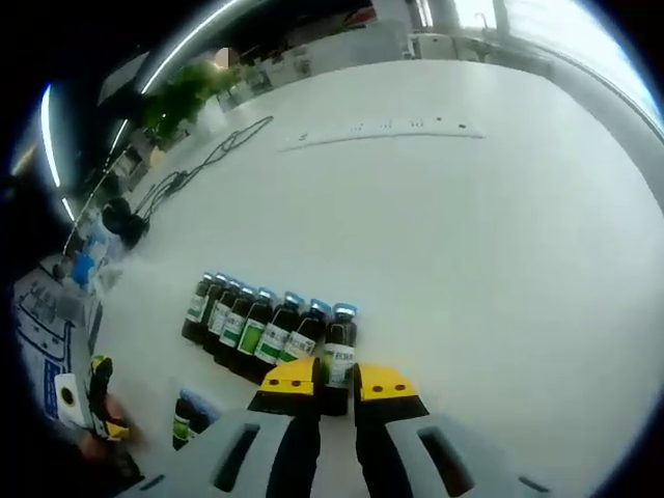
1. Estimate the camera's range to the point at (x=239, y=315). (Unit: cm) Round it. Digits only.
15
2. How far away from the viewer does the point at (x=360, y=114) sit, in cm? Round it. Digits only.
29
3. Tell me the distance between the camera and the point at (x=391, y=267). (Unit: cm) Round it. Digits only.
15
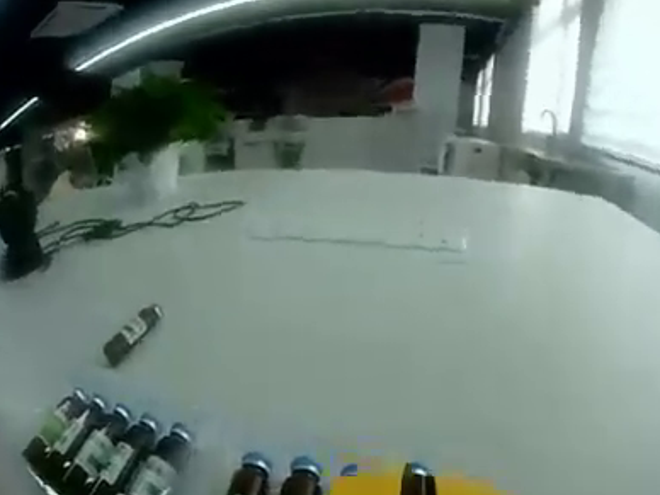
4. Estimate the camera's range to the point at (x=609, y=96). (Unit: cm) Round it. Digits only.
128
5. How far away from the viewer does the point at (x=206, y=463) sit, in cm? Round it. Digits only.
16
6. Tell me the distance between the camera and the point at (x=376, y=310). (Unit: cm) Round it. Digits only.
30
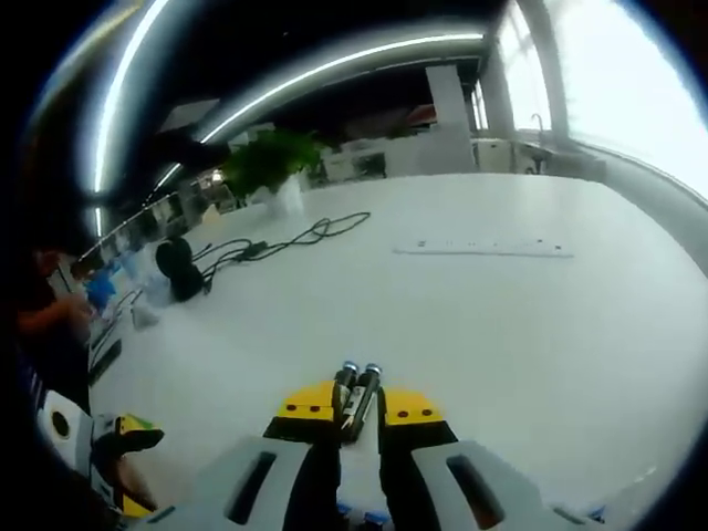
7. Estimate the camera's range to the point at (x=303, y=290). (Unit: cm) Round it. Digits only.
33
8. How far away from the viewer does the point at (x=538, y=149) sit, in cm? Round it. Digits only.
127
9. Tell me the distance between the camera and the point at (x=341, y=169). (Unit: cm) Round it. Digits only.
422
